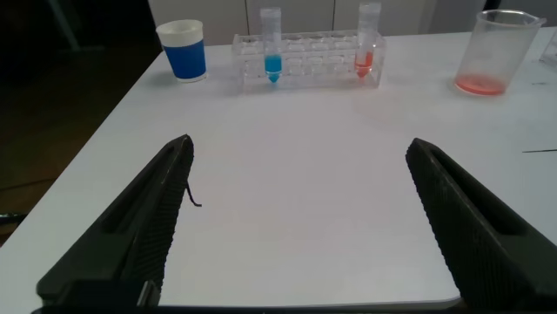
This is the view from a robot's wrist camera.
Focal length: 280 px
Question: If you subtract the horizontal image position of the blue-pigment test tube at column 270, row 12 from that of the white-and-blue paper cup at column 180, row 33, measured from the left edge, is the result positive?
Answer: no

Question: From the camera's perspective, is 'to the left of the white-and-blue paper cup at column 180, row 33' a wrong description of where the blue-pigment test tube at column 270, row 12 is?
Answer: yes

